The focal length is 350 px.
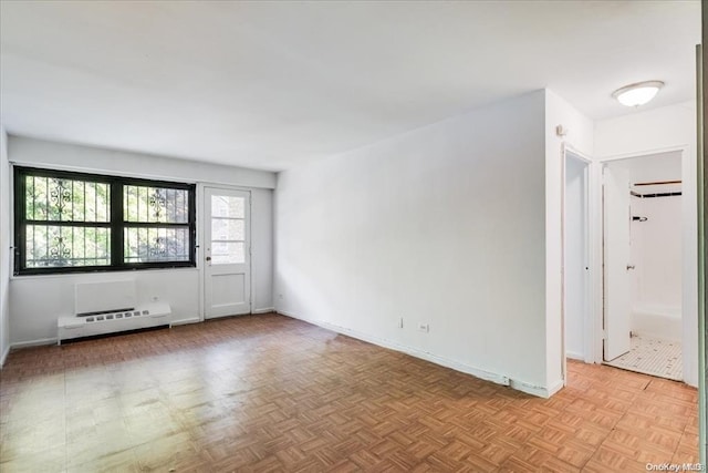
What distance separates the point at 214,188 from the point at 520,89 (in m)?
4.69

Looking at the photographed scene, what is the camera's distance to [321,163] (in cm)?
531

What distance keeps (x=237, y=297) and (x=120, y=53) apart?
4398 millimetres

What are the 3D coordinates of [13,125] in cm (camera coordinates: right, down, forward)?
(-357, -116, 371)

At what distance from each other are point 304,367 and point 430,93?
2826mm

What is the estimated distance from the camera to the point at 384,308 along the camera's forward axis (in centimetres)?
425

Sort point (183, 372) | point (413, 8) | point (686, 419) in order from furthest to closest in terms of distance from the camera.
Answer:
point (183, 372) > point (686, 419) > point (413, 8)

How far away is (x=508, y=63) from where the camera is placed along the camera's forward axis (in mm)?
2453

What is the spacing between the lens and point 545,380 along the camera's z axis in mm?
2828

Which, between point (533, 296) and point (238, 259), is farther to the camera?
point (238, 259)

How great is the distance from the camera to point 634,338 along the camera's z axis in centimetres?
441

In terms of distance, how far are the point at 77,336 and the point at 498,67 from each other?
18.1ft

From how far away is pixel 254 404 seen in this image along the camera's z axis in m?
2.76

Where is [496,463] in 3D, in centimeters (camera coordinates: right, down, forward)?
(81, 129, 201)

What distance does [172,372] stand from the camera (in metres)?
3.44

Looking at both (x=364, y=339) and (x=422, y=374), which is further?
(x=364, y=339)

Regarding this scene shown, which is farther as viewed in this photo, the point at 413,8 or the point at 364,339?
the point at 364,339

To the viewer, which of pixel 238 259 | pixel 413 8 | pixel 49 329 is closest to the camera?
pixel 413 8

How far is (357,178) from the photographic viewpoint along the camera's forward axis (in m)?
4.65

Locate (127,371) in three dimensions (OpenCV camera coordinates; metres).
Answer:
(-2.22, 1.32, 3.47)

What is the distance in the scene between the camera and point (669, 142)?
3.17 m

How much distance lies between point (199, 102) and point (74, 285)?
3239 millimetres

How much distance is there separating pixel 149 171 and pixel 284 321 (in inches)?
117
